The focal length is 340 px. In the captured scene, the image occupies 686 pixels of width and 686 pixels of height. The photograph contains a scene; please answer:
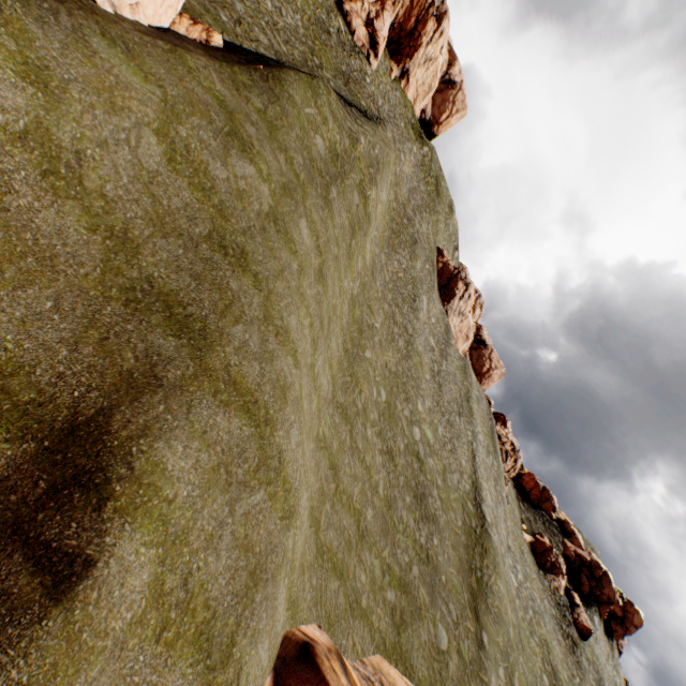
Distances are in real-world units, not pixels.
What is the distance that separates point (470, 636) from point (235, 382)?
25.3 m

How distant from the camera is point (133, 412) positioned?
23.8 ft

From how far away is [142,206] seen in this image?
9.09m

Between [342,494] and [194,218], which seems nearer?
[194,218]

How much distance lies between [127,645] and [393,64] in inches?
2631

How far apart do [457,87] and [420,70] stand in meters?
10.4

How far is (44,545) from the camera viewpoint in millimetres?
5527

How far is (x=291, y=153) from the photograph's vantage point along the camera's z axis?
53.9 ft

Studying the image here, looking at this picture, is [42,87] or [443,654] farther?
[443,654]

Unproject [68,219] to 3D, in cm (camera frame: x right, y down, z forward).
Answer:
(-609, -274, 760)

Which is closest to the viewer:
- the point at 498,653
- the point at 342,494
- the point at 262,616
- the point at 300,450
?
the point at 262,616

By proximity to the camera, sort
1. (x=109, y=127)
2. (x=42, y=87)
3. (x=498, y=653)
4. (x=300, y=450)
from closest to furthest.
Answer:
1. (x=42, y=87)
2. (x=109, y=127)
3. (x=300, y=450)
4. (x=498, y=653)

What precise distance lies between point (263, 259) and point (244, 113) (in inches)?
275

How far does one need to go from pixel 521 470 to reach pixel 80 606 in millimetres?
78628

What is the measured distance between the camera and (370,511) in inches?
765

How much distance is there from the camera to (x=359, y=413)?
71.4 ft

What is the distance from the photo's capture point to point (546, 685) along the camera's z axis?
107 feet

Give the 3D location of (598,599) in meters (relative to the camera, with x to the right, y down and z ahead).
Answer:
(41.11, 41.28, 55.16)

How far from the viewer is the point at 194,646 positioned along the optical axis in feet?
25.0

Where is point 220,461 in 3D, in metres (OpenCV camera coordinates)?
(-3.00, 2.89, 8.38)

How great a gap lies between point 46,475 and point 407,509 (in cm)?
2188

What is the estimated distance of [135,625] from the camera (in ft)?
21.5

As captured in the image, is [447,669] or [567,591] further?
[567,591]
